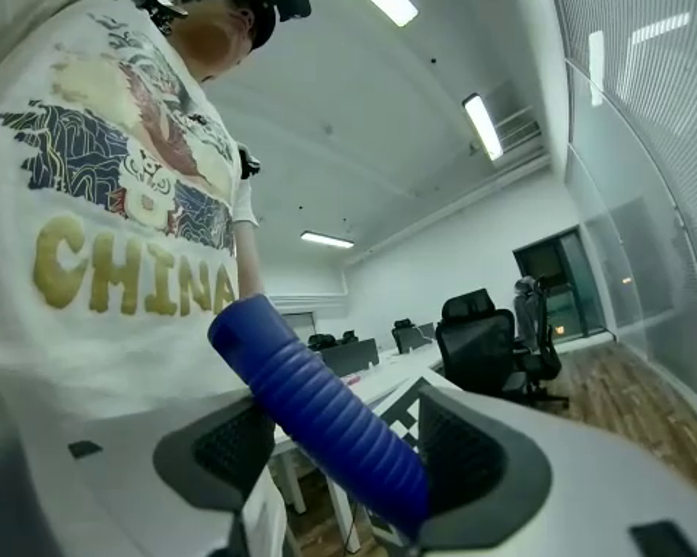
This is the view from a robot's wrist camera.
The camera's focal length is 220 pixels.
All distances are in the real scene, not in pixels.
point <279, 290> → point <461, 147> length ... 4.8 metres
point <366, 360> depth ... 2.0 metres
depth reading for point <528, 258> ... 3.4 metres
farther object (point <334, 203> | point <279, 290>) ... Point <279, 290>
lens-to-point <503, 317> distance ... 1.2 metres
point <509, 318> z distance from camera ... 1.2 metres
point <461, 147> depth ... 3.4 metres
